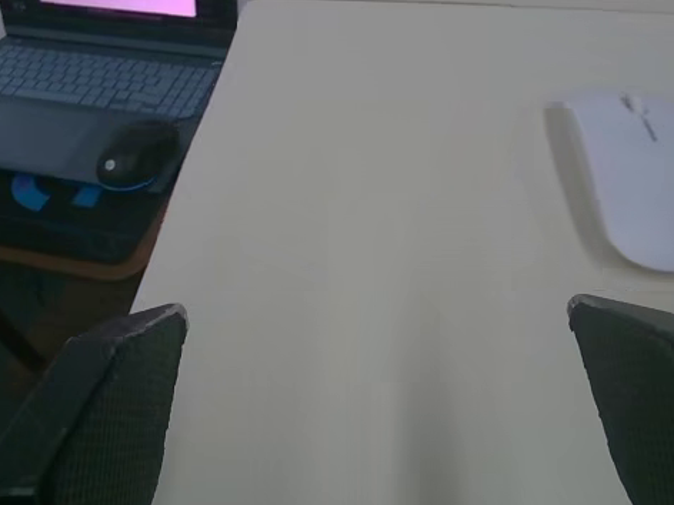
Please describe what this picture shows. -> The picture shows a mostly bare white surface between two dark gripper fingers, with a rounded white object at the right and a laptop and a black mouse at the upper left.
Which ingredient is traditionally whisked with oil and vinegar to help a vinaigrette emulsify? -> Mustard.
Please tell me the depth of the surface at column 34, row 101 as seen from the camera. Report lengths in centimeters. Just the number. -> 61.6
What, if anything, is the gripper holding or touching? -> Nothing visible.
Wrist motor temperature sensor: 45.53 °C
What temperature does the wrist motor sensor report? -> The wrist motor sensor reports 45.53 °C.
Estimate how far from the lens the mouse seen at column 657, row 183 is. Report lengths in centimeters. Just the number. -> 23.4
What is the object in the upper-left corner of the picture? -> A laptop.
